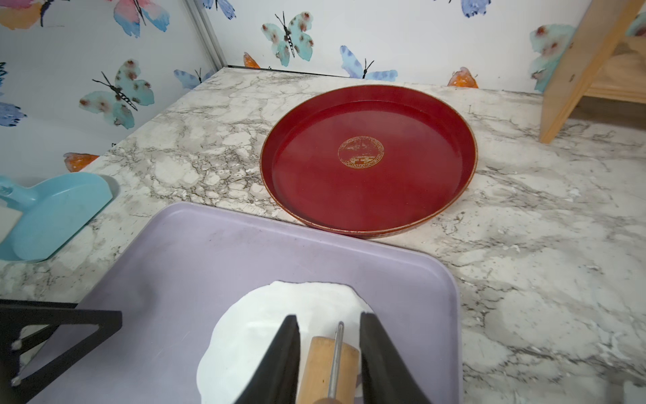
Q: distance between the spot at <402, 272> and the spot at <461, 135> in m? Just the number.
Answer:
0.212
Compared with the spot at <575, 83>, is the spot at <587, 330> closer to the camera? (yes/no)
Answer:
yes
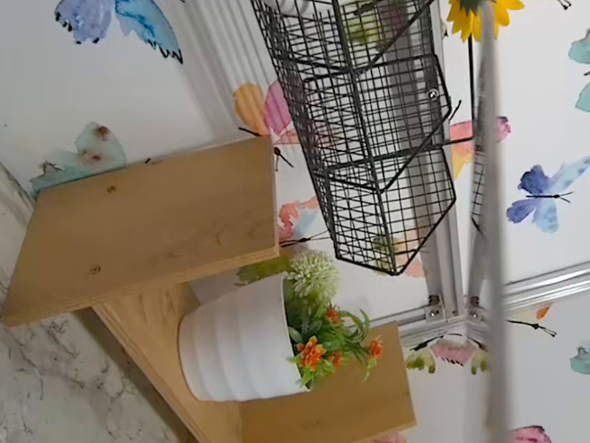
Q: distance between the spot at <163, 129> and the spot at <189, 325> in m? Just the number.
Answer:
0.198
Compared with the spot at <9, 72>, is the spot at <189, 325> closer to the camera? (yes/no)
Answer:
no
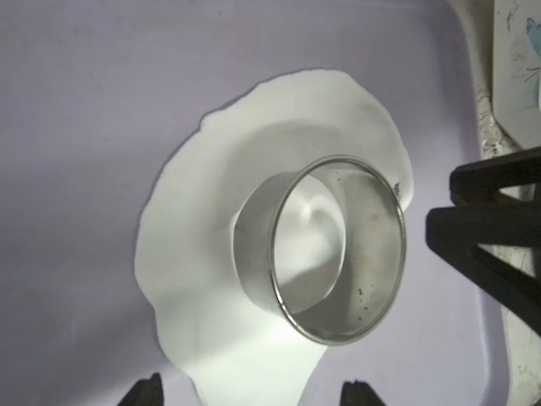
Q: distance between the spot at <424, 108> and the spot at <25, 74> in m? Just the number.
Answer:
0.216
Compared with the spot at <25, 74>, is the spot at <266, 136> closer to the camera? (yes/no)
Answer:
no
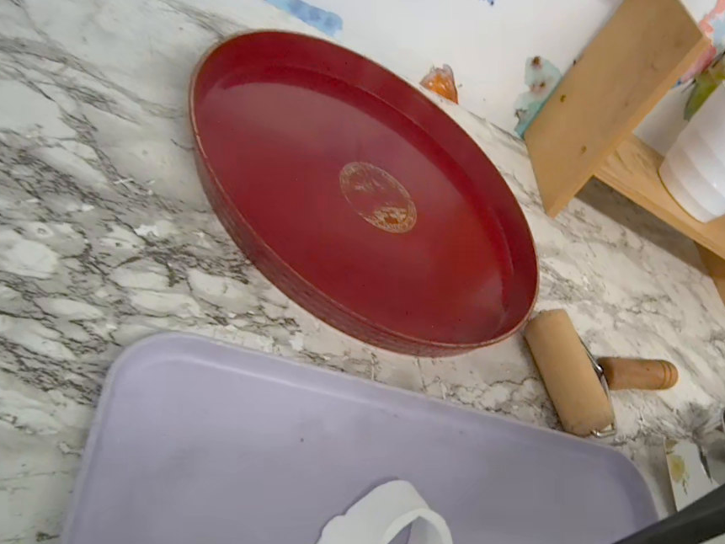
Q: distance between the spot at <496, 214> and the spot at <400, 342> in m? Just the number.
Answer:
0.224
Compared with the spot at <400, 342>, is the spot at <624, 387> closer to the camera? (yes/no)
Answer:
no
